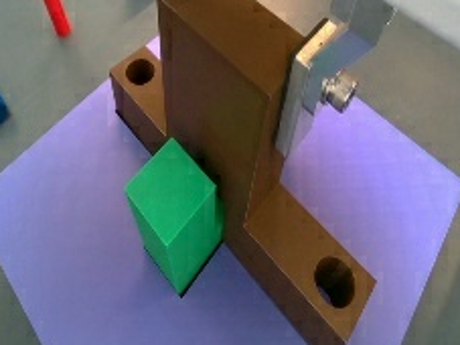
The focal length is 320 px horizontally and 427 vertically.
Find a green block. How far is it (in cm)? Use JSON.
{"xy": [179, 216], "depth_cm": 13.7}
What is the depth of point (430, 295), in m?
0.228
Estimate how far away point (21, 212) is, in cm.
19.7
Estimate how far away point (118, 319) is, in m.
0.170
